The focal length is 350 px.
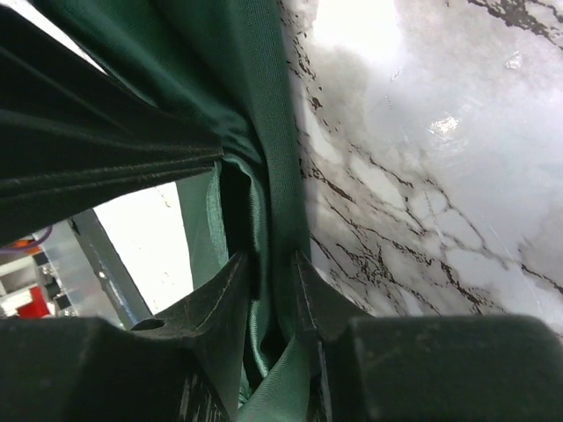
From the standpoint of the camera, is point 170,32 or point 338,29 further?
point 170,32

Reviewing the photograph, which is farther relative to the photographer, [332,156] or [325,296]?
[332,156]

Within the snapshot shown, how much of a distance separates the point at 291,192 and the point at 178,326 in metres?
0.08

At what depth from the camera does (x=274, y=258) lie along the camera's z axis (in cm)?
14.5

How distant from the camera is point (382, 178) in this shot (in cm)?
11.4

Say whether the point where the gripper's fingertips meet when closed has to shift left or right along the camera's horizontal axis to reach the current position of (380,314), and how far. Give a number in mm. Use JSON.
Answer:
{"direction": "right", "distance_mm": 44}

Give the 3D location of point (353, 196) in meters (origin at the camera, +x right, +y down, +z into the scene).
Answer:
(0.025, -0.006, 0.125)

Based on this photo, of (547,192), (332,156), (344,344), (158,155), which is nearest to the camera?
(344,344)

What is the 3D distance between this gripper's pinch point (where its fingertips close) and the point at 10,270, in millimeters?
2241

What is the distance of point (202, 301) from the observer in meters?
0.09

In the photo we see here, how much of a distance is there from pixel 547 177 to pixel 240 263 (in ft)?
0.32

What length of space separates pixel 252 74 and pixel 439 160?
0.07 m

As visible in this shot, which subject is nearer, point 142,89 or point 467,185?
point 467,185

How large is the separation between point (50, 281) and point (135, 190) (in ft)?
3.10

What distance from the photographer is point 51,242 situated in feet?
2.21

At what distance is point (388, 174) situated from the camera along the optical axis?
112 millimetres

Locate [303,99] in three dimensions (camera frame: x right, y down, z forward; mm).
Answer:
(7, -41, 126)

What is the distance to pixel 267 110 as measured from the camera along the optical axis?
0.411ft

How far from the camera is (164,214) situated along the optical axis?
24.8 centimetres

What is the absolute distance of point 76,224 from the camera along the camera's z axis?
0.46 meters

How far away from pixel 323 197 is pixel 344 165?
0.057 feet

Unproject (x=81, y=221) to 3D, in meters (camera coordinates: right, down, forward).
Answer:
(-0.261, 0.012, 0.441)

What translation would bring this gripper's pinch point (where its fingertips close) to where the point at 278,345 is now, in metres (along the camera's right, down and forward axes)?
(0.003, 0.043, 0.014)

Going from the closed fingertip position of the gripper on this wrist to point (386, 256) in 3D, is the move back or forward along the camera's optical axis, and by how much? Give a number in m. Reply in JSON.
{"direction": "back", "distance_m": 0.025}

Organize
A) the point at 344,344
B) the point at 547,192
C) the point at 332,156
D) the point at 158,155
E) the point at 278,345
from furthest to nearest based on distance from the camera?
the point at 278,345, the point at 332,156, the point at 158,155, the point at 547,192, the point at 344,344

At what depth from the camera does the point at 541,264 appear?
90 mm
